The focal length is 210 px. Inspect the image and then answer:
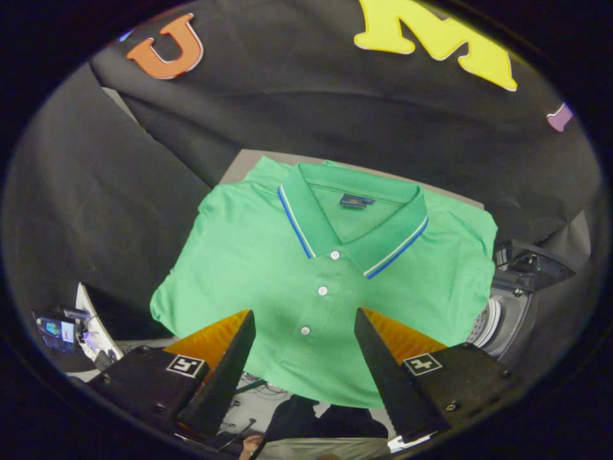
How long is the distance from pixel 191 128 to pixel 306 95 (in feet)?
1.710

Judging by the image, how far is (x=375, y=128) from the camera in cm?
55.3

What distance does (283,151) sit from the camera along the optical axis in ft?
2.593

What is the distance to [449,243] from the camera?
0.586 feet

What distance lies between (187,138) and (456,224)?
1.003 m

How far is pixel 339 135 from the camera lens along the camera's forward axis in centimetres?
63.7

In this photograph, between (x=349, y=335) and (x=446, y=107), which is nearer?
(x=349, y=335)

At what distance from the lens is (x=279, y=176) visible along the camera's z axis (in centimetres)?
23.5

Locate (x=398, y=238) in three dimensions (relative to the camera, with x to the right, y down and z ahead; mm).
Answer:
(87, 9, 181)

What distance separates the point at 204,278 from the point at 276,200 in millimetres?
130

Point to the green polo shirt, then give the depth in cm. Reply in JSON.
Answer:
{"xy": [275, 256], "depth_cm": 20.2}

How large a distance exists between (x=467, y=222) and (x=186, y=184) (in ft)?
3.456

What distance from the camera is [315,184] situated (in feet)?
0.713

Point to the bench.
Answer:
(243, 163)

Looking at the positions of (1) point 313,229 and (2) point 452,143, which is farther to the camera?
(2) point 452,143

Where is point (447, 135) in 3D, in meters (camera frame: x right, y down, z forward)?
(0.450, -0.348, 0.468)

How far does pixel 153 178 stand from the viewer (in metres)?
0.683

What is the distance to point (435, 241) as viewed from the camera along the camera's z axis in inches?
7.16

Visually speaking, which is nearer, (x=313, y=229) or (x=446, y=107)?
(x=313, y=229)
